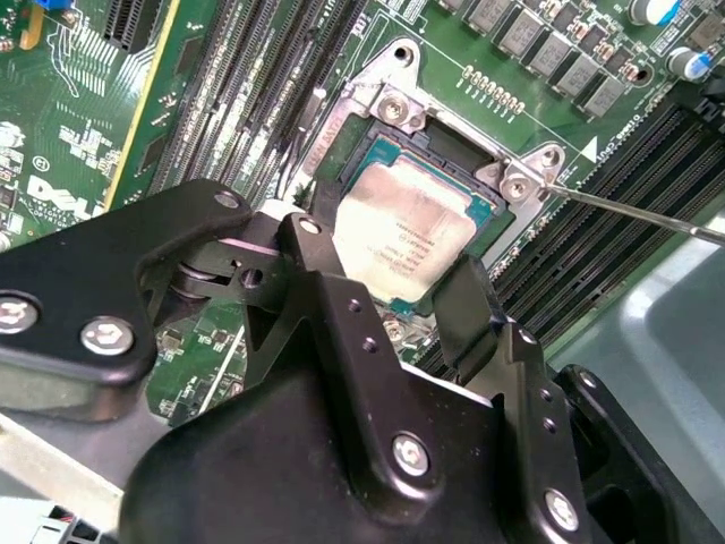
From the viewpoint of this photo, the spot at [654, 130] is 5.2 inches away.
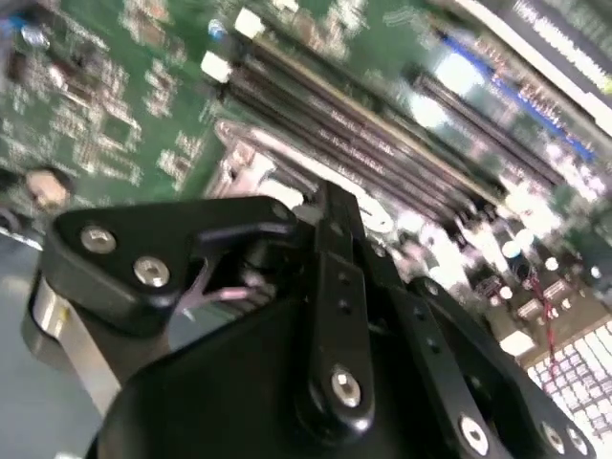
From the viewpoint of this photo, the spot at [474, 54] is 6.1 inches away.
